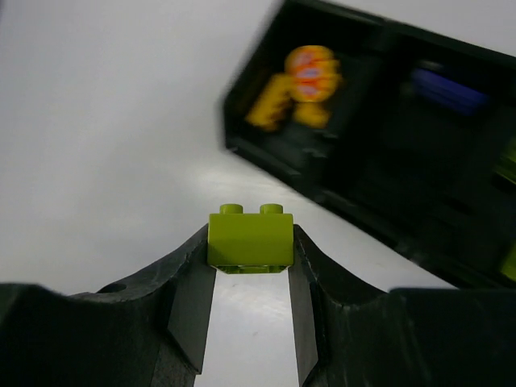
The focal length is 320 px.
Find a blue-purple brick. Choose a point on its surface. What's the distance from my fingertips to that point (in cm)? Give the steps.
Where the fingertips would meet: pixel (253, 231), depth ≈ 14.9 cm
Blue-purple brick: pixel (447, 88), depth ≈ 28.9 cm
Forward = object depth - fingertip depth = 28.9 - 14.9 = 14.0 cm
Right of the fingertips ≈ 17.4 cm
Down from the fingertips ≈ -11.4 cm
Straight-line distance = √(forward² + right² + down²) = √(14.0² + 17.4² + (-11.4)²) = 25.1 cm
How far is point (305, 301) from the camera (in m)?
0.081
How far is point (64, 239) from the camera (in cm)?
48.4
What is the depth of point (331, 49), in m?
0.347
